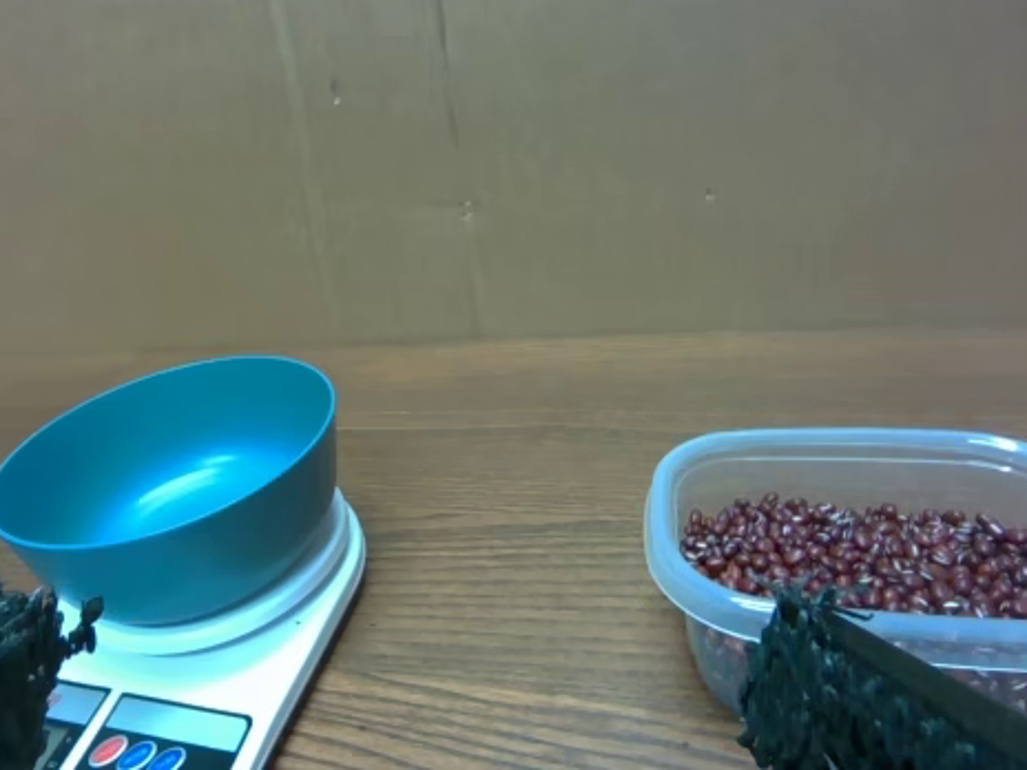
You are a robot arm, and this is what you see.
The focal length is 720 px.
How broad is the bowl near 160,496?
Answer:
13.8 centimetres
Find the depth of the scale.
Answer:
30.4 centimetres
How far into the scene is the bowl near 160,496, counting from the camera?
Answer:
41.1 centimetres
